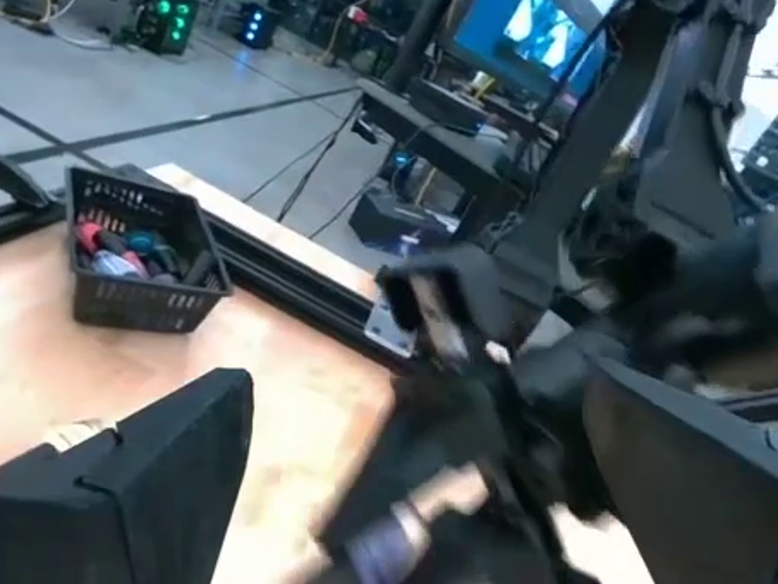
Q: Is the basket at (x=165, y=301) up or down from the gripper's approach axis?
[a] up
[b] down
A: [b] down
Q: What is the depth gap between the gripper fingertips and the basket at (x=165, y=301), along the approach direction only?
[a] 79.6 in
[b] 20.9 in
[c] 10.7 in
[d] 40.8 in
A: [c] 10.7 in
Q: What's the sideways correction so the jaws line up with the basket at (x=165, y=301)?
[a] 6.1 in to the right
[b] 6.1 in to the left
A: [b] 6.1 in to the left
